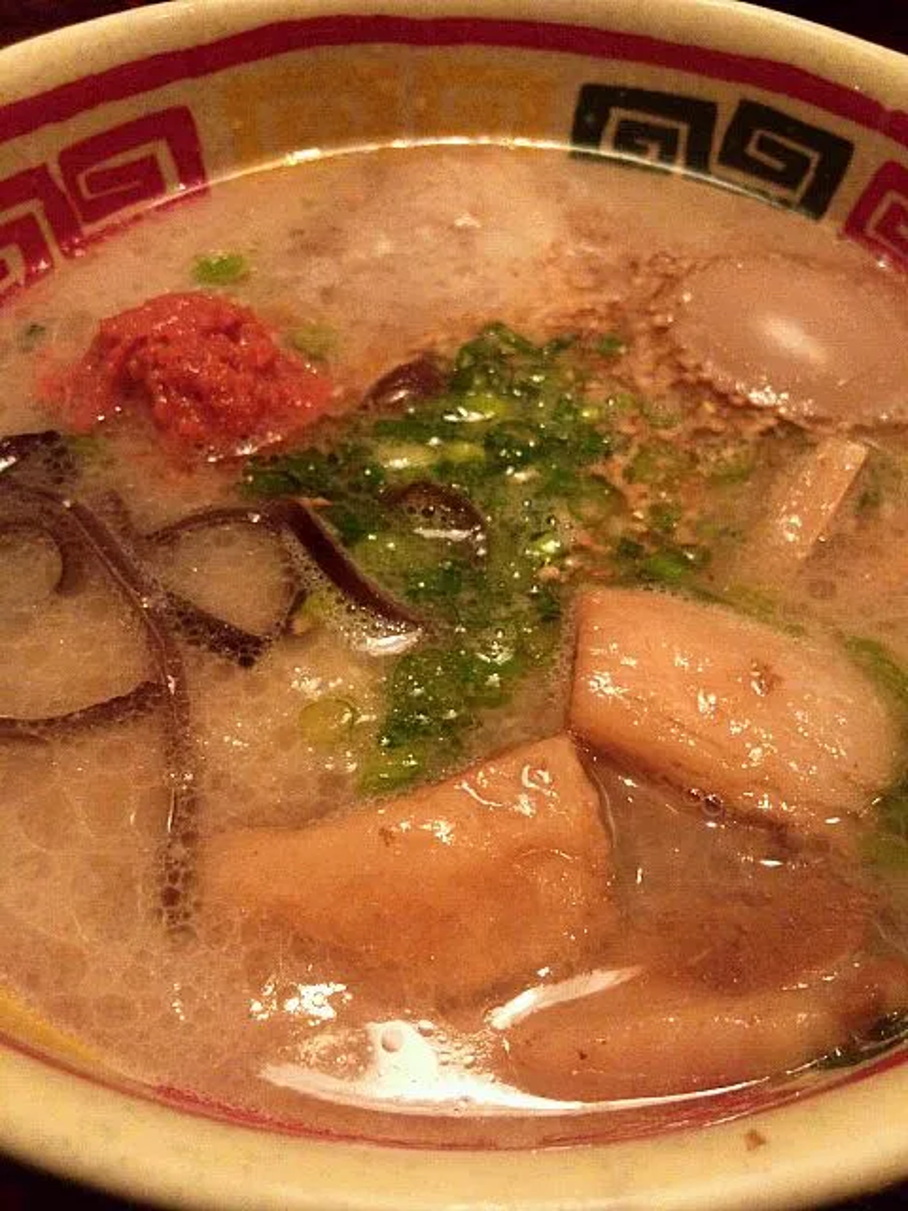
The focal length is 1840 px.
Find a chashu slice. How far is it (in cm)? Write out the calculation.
Location: (439, 877)
Endpoints: (205, 895), (610, 861)
Size in the image = √((610 − 205)² + (895 − 861)²) = 406 px
Actual size ≈ 5.8 cm
Depth = focal length × actual size / size in the image = 1840 × 5.8 / 406 = 26.3 cm
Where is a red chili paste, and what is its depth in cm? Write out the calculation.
Location: (197, 375)
Endpoints: (82, 358), (330, 396)
Size in the image = √((330 − 82)² + (396 − 358)²) = 251 px
Actual size ≈ 4.4 cm
Depth = focal length × actual size / size in the image = 1840 × 4.4 / 251 = 32.3 cm
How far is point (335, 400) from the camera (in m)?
0.34
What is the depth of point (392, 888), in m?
0.26
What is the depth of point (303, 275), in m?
0.36
